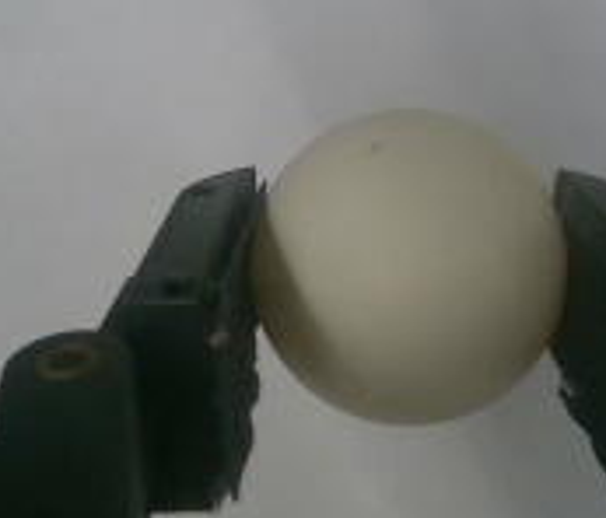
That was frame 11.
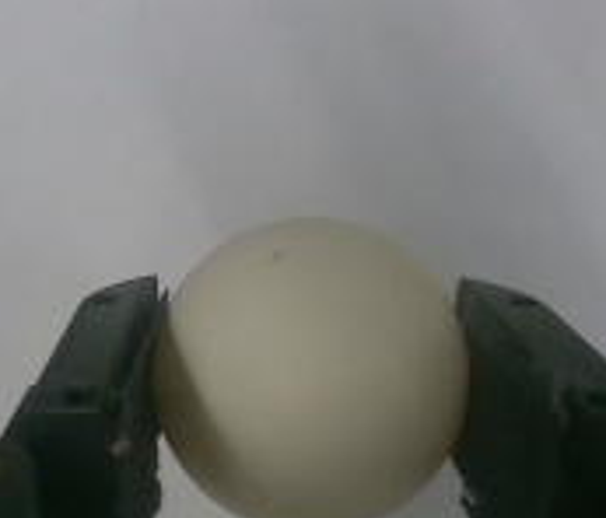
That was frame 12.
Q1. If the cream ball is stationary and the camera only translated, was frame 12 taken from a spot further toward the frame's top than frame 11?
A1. yes

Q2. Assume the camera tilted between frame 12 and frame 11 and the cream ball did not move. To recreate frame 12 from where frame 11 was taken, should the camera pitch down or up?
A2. up

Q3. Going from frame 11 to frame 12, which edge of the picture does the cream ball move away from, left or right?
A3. right

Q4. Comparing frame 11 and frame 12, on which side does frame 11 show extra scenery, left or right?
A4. left

